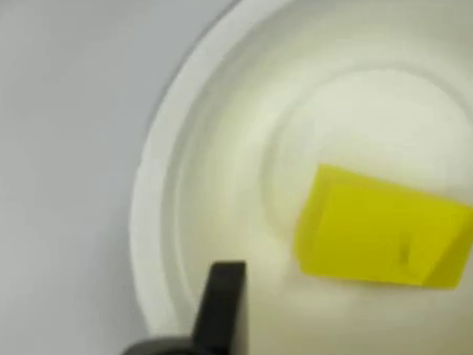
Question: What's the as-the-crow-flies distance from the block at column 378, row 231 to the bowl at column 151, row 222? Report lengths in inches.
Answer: Somewhere around 3.1 inches.

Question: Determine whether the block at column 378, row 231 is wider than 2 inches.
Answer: Nope.

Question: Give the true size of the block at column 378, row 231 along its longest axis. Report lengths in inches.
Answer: I'd guess 2.4 inches.

